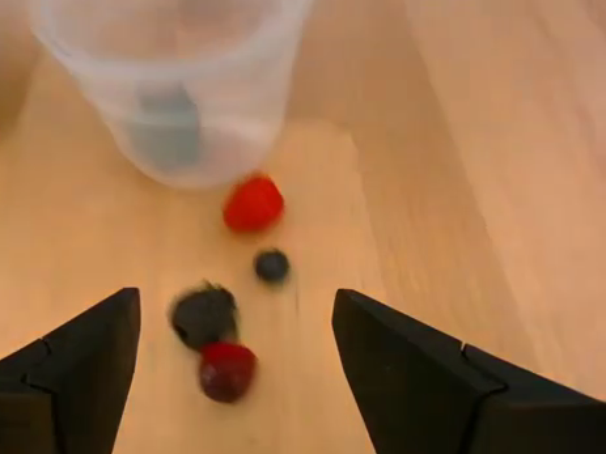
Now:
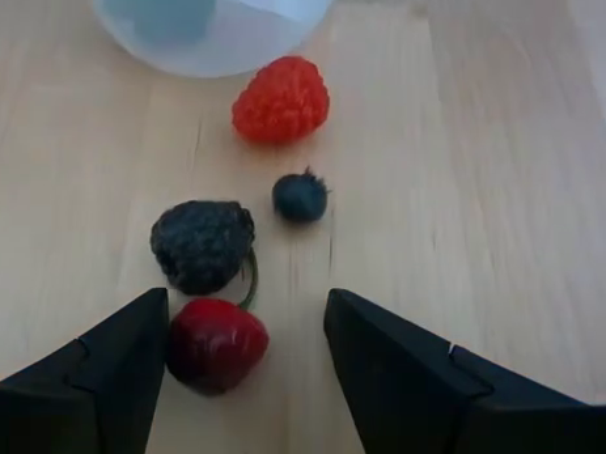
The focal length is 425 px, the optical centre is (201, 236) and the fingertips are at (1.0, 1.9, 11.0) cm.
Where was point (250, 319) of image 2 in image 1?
[246, 351]
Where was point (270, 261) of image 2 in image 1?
[256, 311]
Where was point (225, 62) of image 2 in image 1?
[213, 176]
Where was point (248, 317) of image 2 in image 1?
[244, 350]
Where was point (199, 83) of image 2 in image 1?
[197, 192]
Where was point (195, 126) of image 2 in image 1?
[197, 224]
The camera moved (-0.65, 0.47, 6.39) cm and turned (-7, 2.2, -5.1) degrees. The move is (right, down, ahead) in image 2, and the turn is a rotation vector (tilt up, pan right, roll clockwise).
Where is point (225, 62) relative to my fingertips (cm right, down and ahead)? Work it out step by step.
Same point in image 1: (213, 176)
Lens distortion: small
Corrected for the turn = (213, 176) rotated by (7, -2.2, 5.1) degrees = (205, 123)
Parallax in y = 123 - 62 = 61 px
Pixels from centre = 123 - 236 = -113 px
Depth = (focal length * move down - pixels from centre * move ahead) / parallax = (425 * 0.47 - (-113) * 6.39) / 61 = (199.75 - (-722.07)) / 61 = 921.82 / 61 = 15.1 cm
Right of the camera = (x - centre x) * depth / focal length = (225 - 201) * 15.1 / 425 = 0.9 cm
Down from the camera = (y - centre y) * depth / focal length = (62 - 236) * 15.1 / 425 = -6.2 cm
From the fingertips = (right, down, depth) - fingertips = (0.9, -6.2, 15.1) - (1.0, 1.9, 11.0) = (-0.1, -8.1, 4.1) cm
Between the fingers? no
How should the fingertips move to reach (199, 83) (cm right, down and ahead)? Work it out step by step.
Same point in image 1: (197, 192)
Lens distortion: small
Corrected for the turn = (197, 192) rotated by (7, -2.2, 5.1) degrees = (187, 138)
Parallax in y = 138 - 83 = 55 px
Pixels from centre = 138 - 236 = -98 px
Depth = (focal length * move down - pixels from centre * move ahead) / parallax = (425 * 0.47 - (-98) * 6.39) / 55 = (199.75 - (-626.22)) / 55 = 825.97 / 55 = 15.0 cm
Right of the camera = (x - centre x) * depth / focal length = (199 - 201) * 15.0 / 425 = -0.1 cm
Down from the camera = (y - centre y) * depth / focal length = (83 - 236) * 15.0 / 425 = -5.4 cm
From the fingertips = (right, down, depth) - fingertips = (-0.1, -5.4, 15.0) - (1.0, 1.9, 11.0) = (-1.1, -7.3, 4.0) cm
Between the fingers? no
